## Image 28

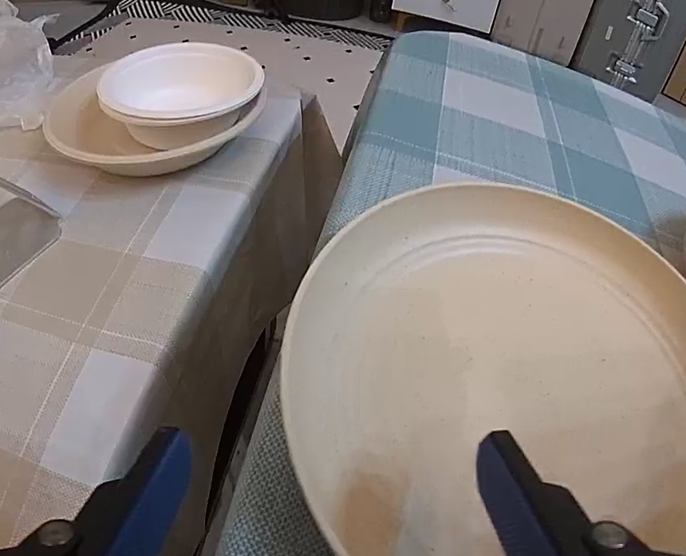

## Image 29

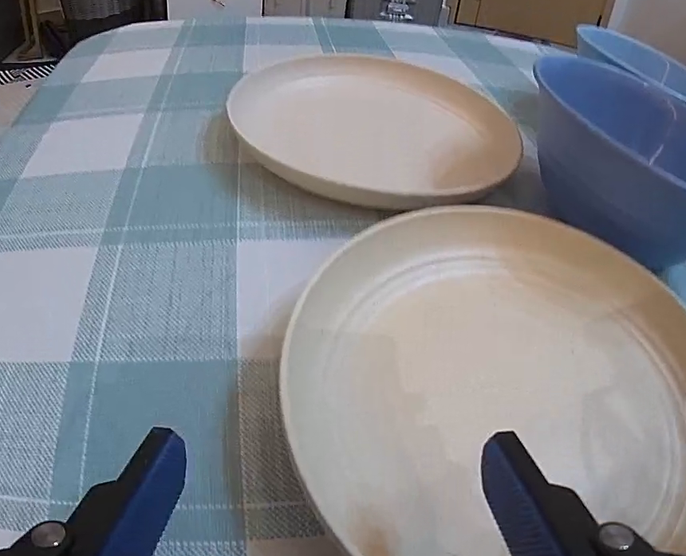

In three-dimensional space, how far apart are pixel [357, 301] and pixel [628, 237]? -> 20.0 centimetres
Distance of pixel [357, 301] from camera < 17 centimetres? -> no
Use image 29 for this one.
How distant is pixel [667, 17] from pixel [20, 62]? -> 360.7 centimetres
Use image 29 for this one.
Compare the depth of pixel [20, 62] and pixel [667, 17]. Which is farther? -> pixel [667, 17]
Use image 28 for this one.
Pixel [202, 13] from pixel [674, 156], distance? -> 210.9 centimetres
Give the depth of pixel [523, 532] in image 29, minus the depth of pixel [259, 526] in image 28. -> -7.6 centimetres
